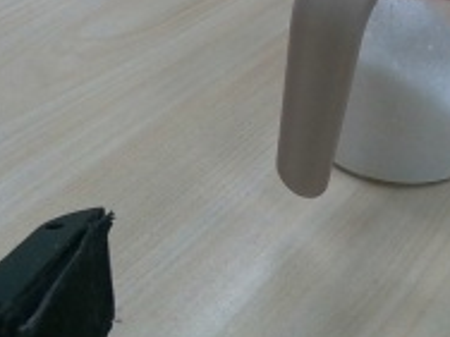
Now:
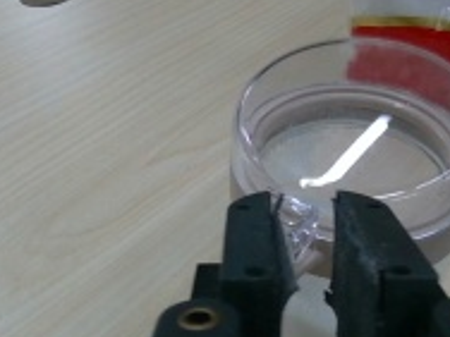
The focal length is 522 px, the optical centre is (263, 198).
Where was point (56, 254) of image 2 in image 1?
[88, 55]
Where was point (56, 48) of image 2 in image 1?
out of view
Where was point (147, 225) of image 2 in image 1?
[186, 33]
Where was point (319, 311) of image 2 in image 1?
[405, 60]
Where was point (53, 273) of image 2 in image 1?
[86, 72]
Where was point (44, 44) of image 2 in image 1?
out of view
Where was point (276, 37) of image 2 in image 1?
out of view
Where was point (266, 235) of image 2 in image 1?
on the gripper
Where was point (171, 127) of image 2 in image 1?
out of view
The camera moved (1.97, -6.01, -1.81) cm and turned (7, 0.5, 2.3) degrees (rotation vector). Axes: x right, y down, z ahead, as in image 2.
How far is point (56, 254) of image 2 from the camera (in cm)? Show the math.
In image 1: (88, 55)
Lens distortion: small
With the camera's turn undone = (88, 55) rotated by (-7, -0.5, -2.3) degrees = (83, 128)
Disparity in y = 128 - 254 = -126 px
Pixels from centre = 128 - 198 = -70 px
Depth = (focal length * move down - pixels from centre * move ahead) / disparity = (522 * (-6.01) - (-70) * (-1.81)) / (-126) = (-3137.22 - 126.7) / (-126) = -3263.92 / (-126) = 25.9 cm
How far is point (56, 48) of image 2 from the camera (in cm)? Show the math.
In image 1: out of view, so can't triangulate
Depth by eye: about 40.6 cm
